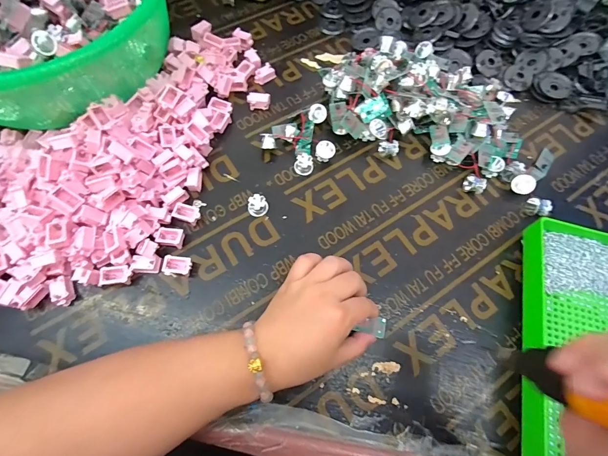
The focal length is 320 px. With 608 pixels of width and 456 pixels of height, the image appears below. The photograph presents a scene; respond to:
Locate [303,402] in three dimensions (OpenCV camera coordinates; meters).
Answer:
(0.000, 0.169, 0.308)

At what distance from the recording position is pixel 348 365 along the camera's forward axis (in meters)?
0.321

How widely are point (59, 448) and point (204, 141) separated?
30.9 cm

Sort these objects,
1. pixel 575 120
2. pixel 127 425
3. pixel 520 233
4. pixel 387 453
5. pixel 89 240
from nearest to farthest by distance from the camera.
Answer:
1. pixel 127 425
2. pixel 387 453
3. pixel 89 240
4. pixel 520 233
5. pixel 575 120

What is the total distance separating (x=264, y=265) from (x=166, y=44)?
326 mm

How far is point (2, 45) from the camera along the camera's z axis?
34.7 centimetres

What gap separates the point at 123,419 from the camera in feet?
0.804

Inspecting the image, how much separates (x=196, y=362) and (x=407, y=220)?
274mm

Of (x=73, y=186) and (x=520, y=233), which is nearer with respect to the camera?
(x=73, y=186)

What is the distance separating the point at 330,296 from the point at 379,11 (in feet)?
1.512

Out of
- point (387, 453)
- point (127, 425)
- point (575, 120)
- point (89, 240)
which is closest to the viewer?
point (127, 425)

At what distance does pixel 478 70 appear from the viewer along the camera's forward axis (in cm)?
46.7

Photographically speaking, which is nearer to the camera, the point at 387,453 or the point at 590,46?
the point at 387,453

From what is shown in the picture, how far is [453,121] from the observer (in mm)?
404

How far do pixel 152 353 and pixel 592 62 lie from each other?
66.6cm

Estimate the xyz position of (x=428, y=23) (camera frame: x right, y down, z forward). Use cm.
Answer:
(19.0, -31.0, 48.2)

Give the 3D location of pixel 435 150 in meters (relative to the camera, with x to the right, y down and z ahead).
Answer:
(0.168, -0.099, 0.405)

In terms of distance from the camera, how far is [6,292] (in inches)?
12.29

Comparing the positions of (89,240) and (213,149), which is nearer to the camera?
(89,240)

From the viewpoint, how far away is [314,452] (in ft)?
0.932

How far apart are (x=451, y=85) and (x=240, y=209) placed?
0.319 meters

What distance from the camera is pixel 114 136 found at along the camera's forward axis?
0.344 metres

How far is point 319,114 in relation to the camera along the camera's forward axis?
16.94 inches
